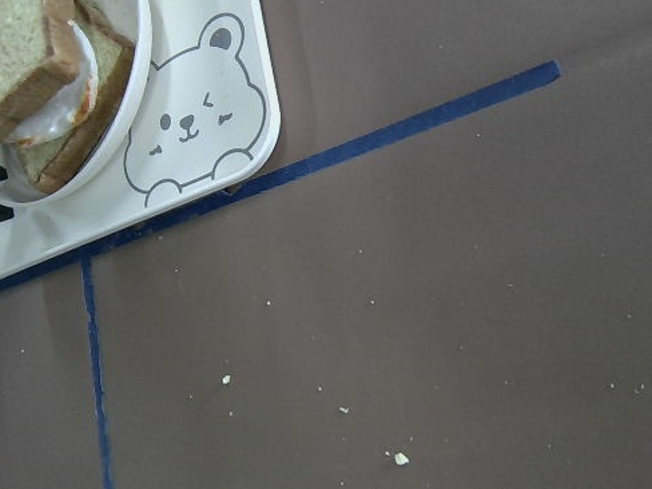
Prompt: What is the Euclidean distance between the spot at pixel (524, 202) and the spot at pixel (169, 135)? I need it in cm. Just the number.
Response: 23.1

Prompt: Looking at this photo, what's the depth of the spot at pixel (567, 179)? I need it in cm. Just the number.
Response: 27.3

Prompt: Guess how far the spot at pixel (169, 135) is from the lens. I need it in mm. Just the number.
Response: 400

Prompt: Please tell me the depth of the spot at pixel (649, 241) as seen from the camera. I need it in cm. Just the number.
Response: 25.3

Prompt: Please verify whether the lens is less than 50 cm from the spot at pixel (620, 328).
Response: Yes.

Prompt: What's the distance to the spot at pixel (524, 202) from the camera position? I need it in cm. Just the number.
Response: 28.2

